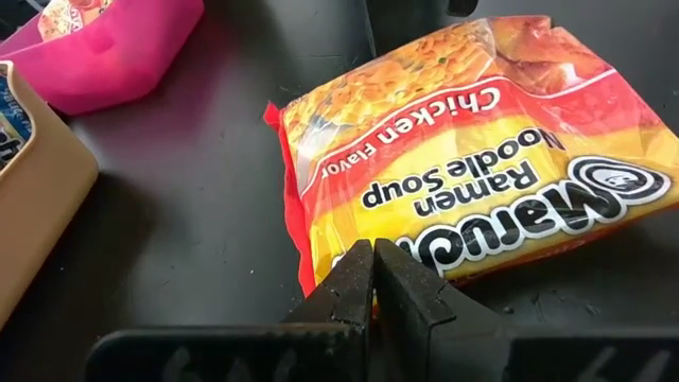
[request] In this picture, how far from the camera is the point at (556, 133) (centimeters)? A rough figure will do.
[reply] 11 centimeters
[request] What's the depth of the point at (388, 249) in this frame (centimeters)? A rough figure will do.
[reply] 10 centimeters
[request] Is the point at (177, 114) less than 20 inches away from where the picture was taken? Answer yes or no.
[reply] yes
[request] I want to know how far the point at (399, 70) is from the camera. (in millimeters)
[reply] 139 millimeters
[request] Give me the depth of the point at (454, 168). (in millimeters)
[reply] 107 millimeters
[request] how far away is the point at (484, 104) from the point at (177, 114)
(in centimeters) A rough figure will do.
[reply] 23 centimeters
